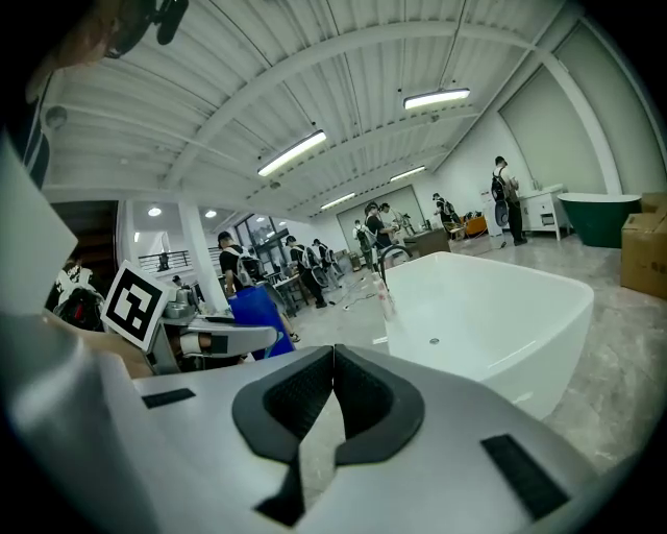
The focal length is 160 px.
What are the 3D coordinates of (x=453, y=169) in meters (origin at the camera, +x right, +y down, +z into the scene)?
(3.810, -3.117, 3.805)

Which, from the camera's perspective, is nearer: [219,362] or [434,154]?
[219,362]

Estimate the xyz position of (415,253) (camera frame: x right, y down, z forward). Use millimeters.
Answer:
(1249, -207, 2256)

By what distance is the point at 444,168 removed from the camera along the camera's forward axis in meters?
4.228

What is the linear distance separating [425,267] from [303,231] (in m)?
4.333

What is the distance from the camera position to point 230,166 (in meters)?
2.029

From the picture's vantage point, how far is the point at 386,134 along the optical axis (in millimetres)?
2349

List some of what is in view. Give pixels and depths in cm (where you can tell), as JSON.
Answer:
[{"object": "blue bottle", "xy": [258, 315], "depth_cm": 18.2}, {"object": "bathtub", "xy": [499, 313]}]

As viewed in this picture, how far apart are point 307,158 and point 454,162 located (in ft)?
14.641

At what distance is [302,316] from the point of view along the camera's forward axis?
2.983 m

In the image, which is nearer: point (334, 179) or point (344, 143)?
point (344, 143)

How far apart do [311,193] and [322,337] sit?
4024 mm

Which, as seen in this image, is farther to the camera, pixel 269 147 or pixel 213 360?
pixel 269 147

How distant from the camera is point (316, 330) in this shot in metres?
2.177

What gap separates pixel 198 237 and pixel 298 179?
2.486 metres

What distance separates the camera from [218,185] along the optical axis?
231.0 centimetres

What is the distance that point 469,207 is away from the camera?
3.871m

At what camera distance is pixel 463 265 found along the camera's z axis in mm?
859
